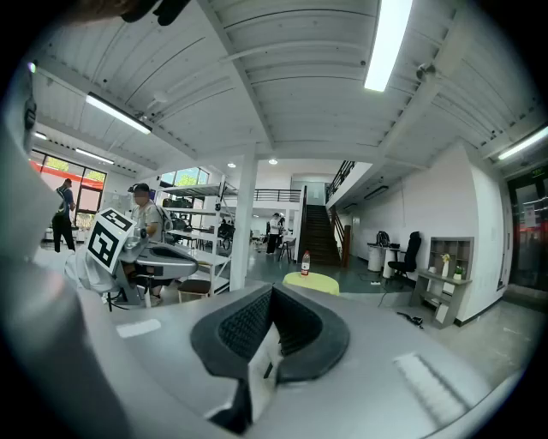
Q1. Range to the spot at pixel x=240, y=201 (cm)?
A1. 229.6 cm or so.

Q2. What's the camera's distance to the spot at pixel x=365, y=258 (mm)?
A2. It's roughly 4465 mm from the lens.

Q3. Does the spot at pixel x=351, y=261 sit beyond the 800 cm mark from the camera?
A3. no

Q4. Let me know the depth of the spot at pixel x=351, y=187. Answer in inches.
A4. Somewhere near 131.8 in.

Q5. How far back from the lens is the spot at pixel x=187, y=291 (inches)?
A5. 51.3 in.

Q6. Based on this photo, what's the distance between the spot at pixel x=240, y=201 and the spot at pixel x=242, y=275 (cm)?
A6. Somewhere around 137.8 cm.

